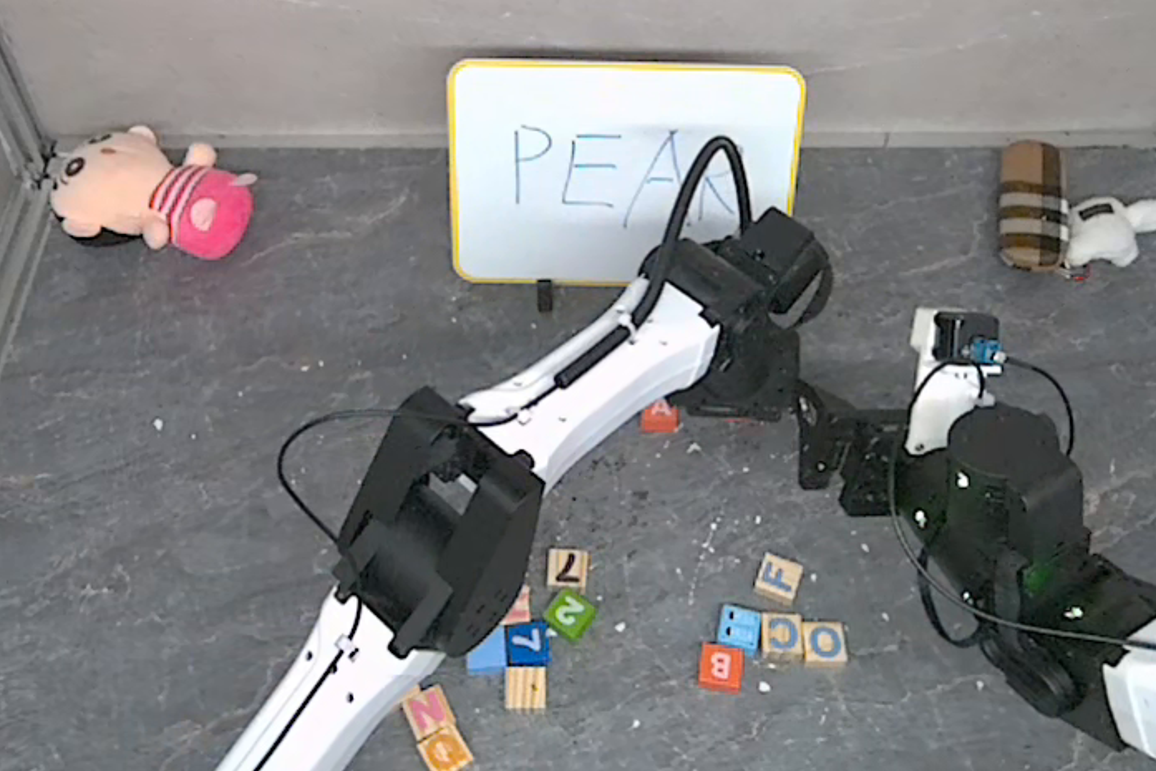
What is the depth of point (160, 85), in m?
1.215
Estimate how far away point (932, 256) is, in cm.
114.3
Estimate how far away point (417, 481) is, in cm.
65.6
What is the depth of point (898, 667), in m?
0.893
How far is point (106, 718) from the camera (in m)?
0.872
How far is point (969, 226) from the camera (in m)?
1.165
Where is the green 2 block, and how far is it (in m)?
(569, 614), 0.906 m
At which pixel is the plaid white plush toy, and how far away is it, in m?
(1040, 229), 1.119 m
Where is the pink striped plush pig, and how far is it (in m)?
(120, 181), 1.109 m
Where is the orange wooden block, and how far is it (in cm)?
(445, 753), 84.2 cm
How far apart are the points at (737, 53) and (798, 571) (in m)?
0.505
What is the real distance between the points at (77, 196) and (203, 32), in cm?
19.7
